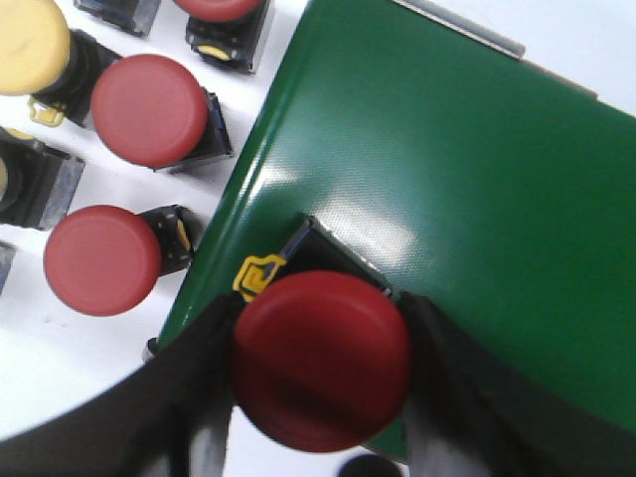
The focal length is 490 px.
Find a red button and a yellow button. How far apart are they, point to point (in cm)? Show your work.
Red button: at (102, 253), depth ~ 16.4 cm
Yellow button: at (34, 30), depth ~ 16.2 cm
Gap across the image ~ 7.7 cm
Depth gap = 16.4 - 16.2 = 0.2 cm
Straight-line distance = sqrt(gap across the image**2 + depth gap**2) = sqrt(7.7**2 + 0.2**2) = 7.7 cm
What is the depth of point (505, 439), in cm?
6.7
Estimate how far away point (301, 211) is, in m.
0.17
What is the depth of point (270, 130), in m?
0.17
